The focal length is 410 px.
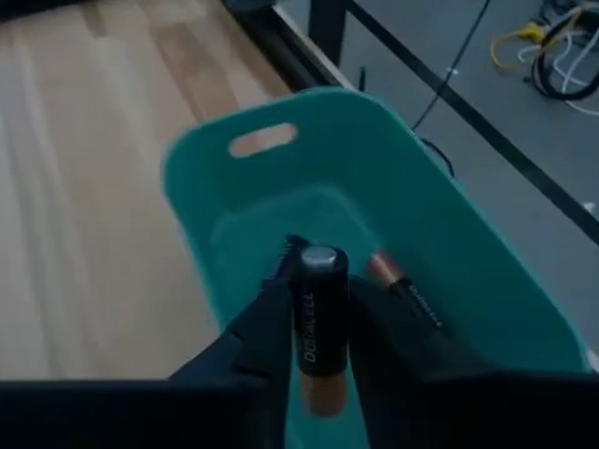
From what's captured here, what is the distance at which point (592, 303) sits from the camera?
1.125 metres

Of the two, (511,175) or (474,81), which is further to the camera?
(474,81)

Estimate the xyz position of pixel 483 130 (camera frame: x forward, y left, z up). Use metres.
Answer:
(1.476, -0.646, 0.332)

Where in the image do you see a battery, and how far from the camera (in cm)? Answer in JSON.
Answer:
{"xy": [321, 327], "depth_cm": 9.7}

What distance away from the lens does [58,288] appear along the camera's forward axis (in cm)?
18.8

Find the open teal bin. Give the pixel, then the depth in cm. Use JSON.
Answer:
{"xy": [457, 250], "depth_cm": 16.0}

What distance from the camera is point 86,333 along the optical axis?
178mm

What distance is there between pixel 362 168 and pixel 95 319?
0.144m

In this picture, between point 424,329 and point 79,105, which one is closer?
point 424,329

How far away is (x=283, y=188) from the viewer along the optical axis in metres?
0.214

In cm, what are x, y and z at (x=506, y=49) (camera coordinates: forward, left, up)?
(175.8, -86.3, 73.5)

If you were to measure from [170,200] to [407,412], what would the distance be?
126 millimetres

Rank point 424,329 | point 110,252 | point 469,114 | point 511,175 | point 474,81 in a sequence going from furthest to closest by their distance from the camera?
point 474,81 > point 469,114 > point 511,175 > point 110,252 > point 424,329

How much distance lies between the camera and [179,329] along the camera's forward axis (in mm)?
182

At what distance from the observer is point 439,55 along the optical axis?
1.716 m

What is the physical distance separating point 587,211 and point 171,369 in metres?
1.468

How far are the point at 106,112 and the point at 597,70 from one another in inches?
76.04

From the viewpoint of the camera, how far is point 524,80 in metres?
1.649

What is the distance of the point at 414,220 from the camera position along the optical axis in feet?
0.585
